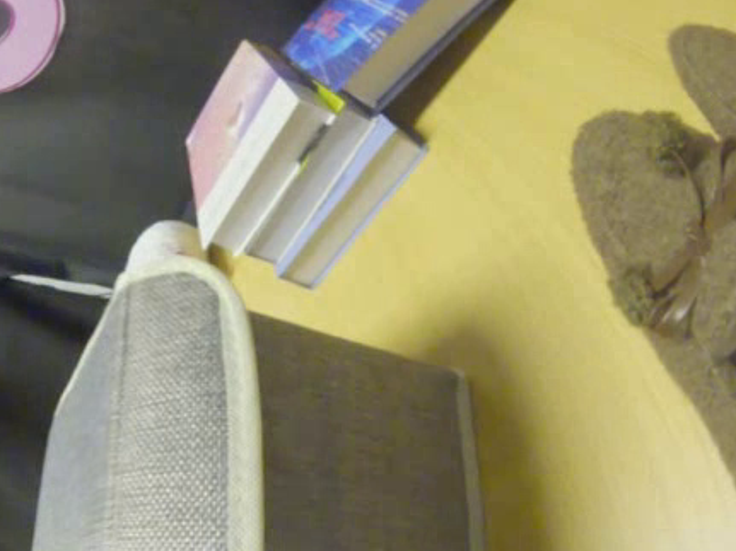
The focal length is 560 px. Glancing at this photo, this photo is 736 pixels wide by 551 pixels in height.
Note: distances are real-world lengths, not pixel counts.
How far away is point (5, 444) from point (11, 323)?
266 millimetres

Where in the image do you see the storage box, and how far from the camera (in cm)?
(368, 507), 19.8 cm

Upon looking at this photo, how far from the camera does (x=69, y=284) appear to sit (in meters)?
0.930

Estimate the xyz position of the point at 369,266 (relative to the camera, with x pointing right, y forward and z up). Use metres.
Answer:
(0.002, 0.417, 0.007)

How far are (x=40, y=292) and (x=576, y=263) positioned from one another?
3.015 ft

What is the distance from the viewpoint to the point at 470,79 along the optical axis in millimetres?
385

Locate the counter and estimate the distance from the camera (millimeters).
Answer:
(581, 507), 218 millimeters

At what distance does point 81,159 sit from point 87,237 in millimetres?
179

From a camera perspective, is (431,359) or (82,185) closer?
(431,359)

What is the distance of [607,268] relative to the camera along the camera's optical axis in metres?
0.261

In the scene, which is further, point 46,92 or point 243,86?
point 46,92

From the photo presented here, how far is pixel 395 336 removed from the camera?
371 millimetres

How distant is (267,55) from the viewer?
503 mm

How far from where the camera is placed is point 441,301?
1.144 ft

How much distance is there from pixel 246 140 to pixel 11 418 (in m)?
0.620

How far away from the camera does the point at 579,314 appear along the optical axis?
26.6 cm

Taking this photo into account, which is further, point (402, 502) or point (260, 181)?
point (260, 181)

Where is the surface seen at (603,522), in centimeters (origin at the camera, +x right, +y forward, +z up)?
(11.1, 20.6, -10.5)

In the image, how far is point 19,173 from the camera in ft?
2.521
